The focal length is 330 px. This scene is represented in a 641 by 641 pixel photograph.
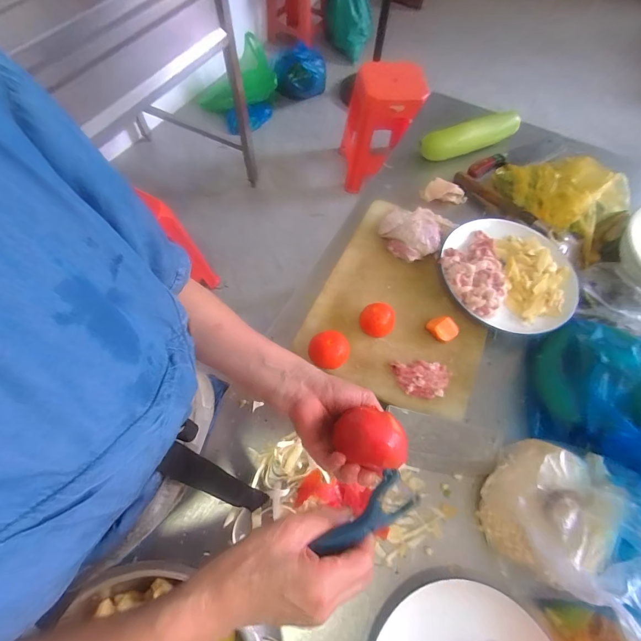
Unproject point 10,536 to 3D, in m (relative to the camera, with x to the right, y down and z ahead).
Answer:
(-0.153, 0.106, 0.163)

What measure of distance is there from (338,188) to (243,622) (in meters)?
1.641

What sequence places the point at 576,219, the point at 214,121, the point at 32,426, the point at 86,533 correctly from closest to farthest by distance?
the point at 32,426 < the point at 86,533 < the point at 576,219 < the point at 214,121

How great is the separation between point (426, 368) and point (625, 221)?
0.563 metres

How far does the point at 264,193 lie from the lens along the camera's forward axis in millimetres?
1702

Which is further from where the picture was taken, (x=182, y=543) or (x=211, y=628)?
(x=182, y=543)

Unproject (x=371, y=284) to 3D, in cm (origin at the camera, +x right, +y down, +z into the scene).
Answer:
(9.5, -6.7, 62.0)

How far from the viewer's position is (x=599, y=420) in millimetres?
458

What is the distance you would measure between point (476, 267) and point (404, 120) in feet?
3.929

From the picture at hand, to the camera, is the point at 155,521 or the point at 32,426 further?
the point at 155,521

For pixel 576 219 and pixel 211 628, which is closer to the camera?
pixel 211 628

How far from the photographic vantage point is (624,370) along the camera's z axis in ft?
1.527

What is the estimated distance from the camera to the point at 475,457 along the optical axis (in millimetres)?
506

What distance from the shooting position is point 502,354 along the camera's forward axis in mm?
595

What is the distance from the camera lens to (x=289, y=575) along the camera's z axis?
23.2cm

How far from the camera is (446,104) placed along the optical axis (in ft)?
3.036

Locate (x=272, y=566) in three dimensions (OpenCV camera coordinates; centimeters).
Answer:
(-3.4, 17.5, 23.7)

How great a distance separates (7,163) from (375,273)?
0.534 m

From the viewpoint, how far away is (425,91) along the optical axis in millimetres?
1402

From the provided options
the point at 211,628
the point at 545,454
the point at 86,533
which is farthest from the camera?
the point at 545,454

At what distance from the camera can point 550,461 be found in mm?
444

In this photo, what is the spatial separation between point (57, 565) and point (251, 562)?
0.119m

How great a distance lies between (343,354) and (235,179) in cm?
151.7
